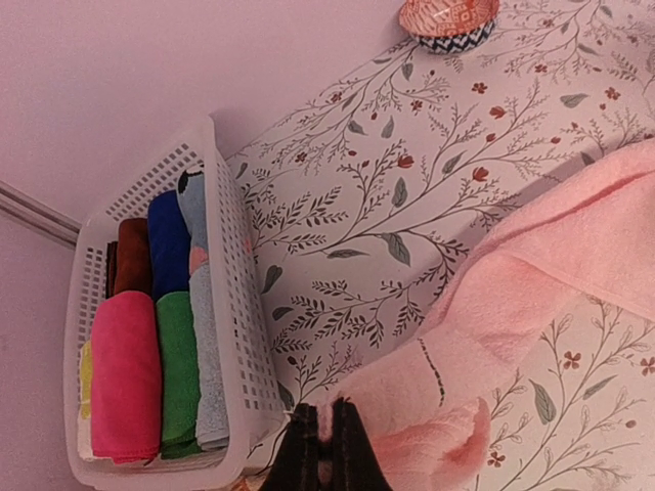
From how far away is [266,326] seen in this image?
326mm

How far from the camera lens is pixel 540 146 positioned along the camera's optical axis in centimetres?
26.0

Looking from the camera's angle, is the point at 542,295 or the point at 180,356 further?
the point at 180,356

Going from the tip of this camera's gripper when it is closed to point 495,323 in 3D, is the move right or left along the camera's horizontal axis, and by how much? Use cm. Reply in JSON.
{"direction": "right", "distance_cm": 10.6}

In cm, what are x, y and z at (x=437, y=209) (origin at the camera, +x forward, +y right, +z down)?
(28.9, 9.7, -2.7)

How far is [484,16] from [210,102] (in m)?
0.34

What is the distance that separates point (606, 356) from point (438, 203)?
0.612 ft

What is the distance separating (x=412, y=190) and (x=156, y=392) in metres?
0.29

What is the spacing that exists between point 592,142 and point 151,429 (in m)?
0.45

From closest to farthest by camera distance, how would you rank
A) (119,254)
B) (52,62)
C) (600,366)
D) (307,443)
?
(307,443) → (600,366) → (52,62) → (119,254)

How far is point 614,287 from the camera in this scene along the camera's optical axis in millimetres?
179

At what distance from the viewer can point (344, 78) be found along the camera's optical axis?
41.7 cm

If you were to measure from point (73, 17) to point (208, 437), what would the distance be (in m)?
0.41

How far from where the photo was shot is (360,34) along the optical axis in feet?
1.23

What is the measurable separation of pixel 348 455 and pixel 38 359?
44.6 centimetres

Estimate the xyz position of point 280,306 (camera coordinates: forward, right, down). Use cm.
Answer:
(32.7, -4.1, 6.3)

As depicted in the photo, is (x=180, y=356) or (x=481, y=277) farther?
(x=180, y=356)

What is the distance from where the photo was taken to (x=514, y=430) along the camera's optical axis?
0.634 ft

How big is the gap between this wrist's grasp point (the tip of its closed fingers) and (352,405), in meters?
0.01

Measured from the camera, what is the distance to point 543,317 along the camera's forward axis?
192mm

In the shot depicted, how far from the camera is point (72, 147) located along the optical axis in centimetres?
35.5

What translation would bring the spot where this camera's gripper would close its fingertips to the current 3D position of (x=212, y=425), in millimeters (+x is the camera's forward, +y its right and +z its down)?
(121, -79, 79)

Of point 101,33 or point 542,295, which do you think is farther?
point 101,33

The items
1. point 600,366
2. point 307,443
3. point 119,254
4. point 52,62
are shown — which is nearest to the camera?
point 307,443

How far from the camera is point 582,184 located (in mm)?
204

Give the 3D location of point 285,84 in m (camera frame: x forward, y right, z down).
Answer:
(0.401, -0.048, -0.193)

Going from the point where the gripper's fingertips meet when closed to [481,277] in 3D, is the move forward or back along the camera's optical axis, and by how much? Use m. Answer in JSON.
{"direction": "forward", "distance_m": 0.111}
